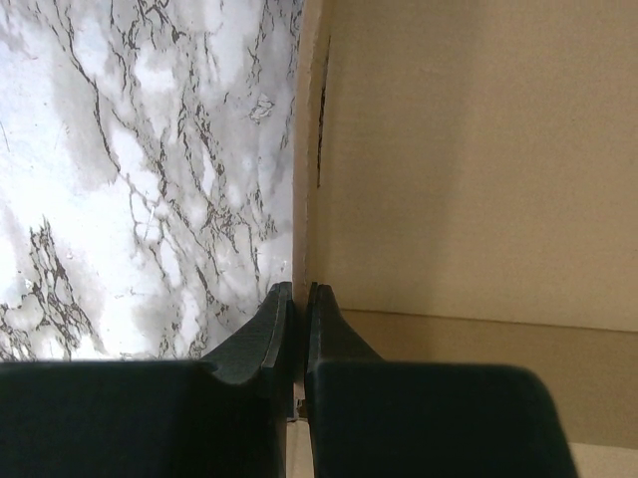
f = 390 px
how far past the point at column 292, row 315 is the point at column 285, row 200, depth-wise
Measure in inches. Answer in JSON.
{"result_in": 2.4}
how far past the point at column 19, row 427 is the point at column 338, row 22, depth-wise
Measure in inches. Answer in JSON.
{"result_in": 4.5}
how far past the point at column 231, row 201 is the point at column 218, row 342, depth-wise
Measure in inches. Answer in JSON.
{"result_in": 1.1}
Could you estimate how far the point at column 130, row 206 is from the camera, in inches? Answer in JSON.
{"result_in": 7.0}
